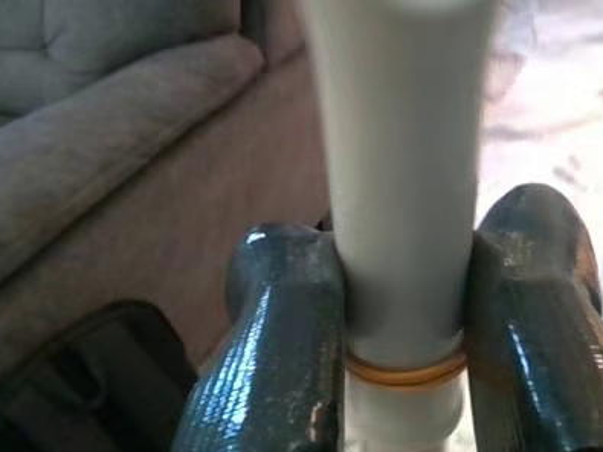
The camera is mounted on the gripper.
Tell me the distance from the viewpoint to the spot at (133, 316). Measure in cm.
83.6 cm.

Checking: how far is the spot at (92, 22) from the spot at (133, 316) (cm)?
Best guess: 47.4 cm.

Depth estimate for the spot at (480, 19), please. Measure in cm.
Estimated at 6.4 cm.

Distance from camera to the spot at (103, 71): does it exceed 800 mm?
Yes

